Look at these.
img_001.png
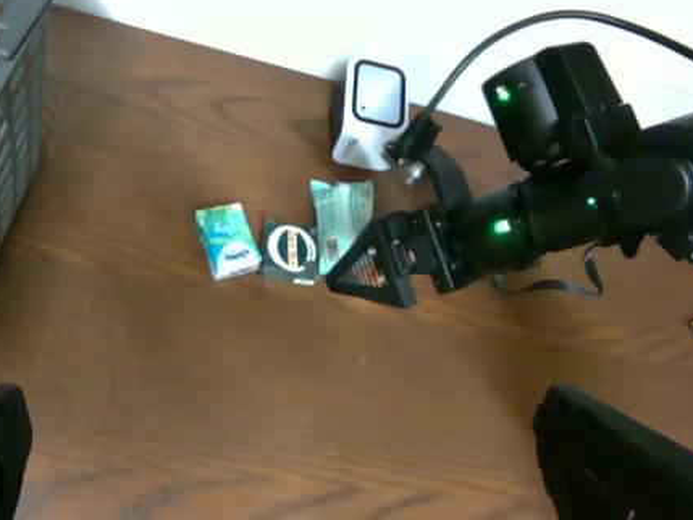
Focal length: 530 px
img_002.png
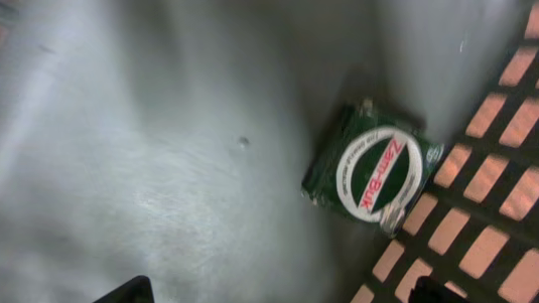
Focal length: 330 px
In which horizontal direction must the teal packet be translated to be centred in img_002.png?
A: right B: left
B
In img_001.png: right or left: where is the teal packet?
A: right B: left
B
